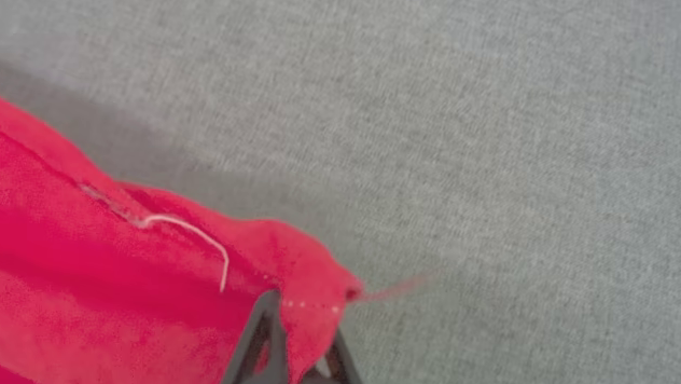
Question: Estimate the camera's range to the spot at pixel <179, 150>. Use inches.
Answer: 7 inches.

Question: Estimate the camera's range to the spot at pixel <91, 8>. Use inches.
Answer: 7 inches.

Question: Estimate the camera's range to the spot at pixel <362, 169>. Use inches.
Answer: 7 inches.

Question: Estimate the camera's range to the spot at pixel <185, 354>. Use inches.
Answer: 6 inches.

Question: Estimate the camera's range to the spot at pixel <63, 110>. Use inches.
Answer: 7 inches.

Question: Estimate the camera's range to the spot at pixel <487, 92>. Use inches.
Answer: 8 inches.

